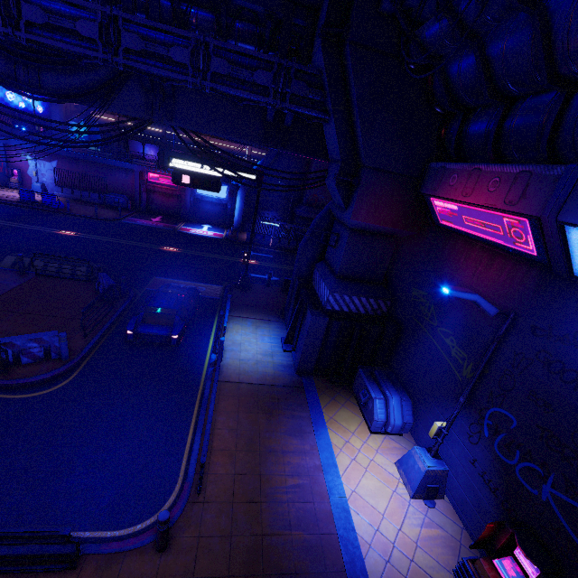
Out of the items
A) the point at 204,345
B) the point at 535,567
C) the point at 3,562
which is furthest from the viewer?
the point at 204,345

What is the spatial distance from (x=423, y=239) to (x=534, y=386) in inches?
247

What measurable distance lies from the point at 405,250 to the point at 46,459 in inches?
535

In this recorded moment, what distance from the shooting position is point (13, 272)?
585 inches

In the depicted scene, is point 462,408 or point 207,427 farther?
point 462,408

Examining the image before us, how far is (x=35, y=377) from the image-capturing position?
9.30m

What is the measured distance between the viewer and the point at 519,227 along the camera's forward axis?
663cm

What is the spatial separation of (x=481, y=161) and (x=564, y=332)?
5.28 meters

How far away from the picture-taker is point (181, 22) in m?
10.1

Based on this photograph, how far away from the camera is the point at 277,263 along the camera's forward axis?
25.7m

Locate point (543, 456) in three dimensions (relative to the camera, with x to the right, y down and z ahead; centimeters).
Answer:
(541, 356, 615)

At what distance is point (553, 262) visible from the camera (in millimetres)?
6211

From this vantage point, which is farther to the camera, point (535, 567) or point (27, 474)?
point (27, 474)

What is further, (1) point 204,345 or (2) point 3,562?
(1) point 204,345

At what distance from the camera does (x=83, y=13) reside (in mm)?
8195

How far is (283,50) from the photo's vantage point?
9.97 metres

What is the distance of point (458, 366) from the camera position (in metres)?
8.70

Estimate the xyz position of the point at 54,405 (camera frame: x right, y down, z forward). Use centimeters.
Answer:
(-708, 353, 873)

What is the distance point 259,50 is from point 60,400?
13532mm

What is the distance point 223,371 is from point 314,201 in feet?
74.1

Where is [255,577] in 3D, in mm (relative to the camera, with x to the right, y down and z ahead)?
(-697, 5936, 5945)

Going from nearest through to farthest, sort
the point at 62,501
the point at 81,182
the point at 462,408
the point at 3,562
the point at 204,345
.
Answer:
the point at 3,562 < the point at 62,501 < the point at 462,408 < the point at 204,345 < the point at 81,182

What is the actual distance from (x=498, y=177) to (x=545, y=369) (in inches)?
178
